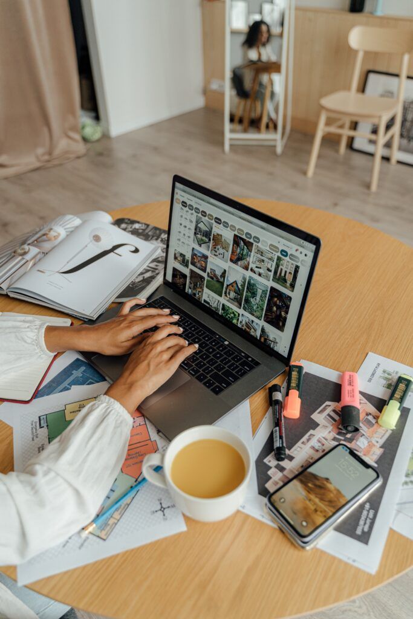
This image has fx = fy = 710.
depth from camera for the smartphone at <321, 495>
I need it in cm. 78.8 cm
What is the distance between the camera and the laptop at <225, 304>, in cm? 101.9 cm
Which of the paper with diagram at <143, 440> and the magazine page at <85, 268> is the camera farther from? the magazine page
